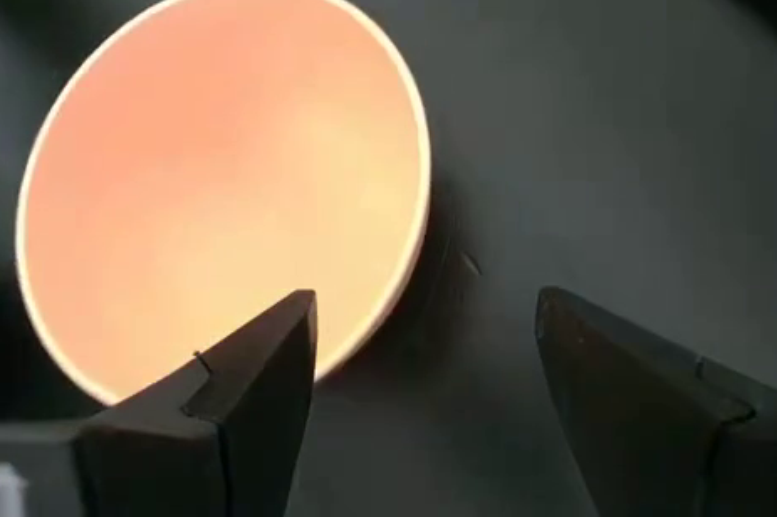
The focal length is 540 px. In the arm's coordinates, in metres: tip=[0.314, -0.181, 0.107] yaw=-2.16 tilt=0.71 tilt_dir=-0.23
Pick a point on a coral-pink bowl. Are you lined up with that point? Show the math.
Coral-pink bowl: at (227, 187)
Going straight down, the gripper lands at: (483, 344)
Error right in the picture ≈ -0.108 m
Error up in the picture ≈ 0.068 m
Picture right, in the arm's axes = (cos(yaw), sin(yaw)) = (cos(-2.16), sin(-2.16)) = (-0.556, -0.831)
Picture up, in the arm's axes = (-sin(yaw), cos(yaw)) = (0.831, -0.556)
Move = error right × picture right + error up × picture up = -0.108 × (-0.556, -0.831) + 0.068 × (0.831, -0.556) = (0.117, 0.052) m
Target = tip + move = (0.314, -0.181) + (0.117, 0.052) = (0.431, -0.129) m
Length of the move = √(0.117² + 0.052²) = 0.128 m
Lined up (within 0.02 m)? 0.128 ≥ 0.02, so no
